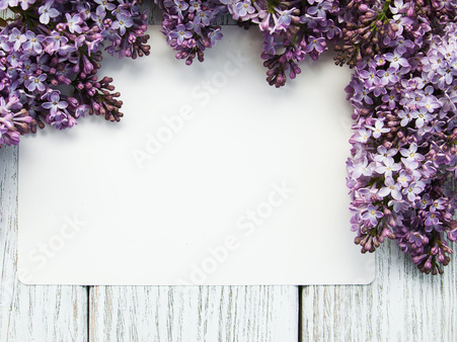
I need to know: is the blank white card at x=195, y=178 over 30 in from the camera? (Y/N)
N
Quick sanity check: pixel x=410, y=84 more than 30 in out from the camera? (Y/N)
N
For this image, determine the depth of pixel x=277, y=206. Give it in inches.
approximately 19.7 in
What is the depth value of pixel x=53, y=143 (inches)?
approximately 19.5 in
What's the camera depth reading for pixel x=49, y=89 (inches)?
approximately 18.4 in
distance pixel x=53, y=143 and the blank white card at x=195, y=178
Give it in inches.
approximately 3.5 in
